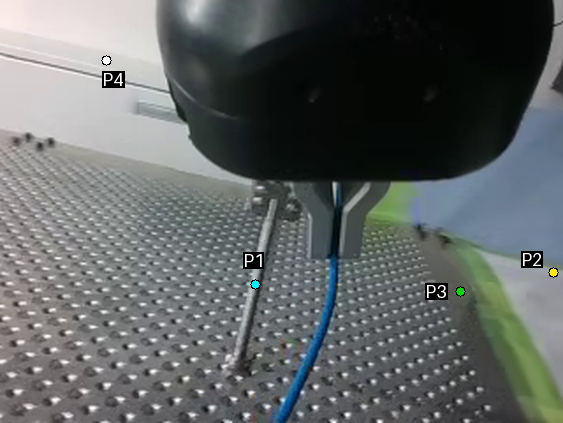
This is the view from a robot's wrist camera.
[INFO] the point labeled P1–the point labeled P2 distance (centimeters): 51.4
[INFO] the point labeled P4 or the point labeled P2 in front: point labeled P2
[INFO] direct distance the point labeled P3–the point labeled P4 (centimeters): 101.5
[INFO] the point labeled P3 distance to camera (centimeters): 54.1
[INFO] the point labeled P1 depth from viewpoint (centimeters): 32.6
